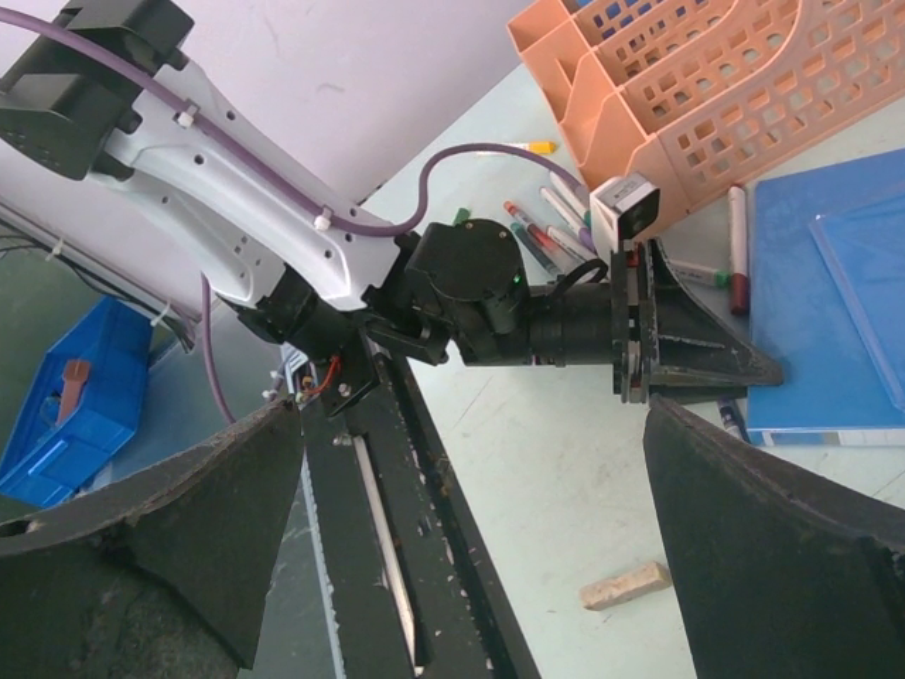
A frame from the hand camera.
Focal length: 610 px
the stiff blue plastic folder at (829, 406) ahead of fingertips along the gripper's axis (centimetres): 11.3
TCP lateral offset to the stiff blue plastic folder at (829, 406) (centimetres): right: 20.9
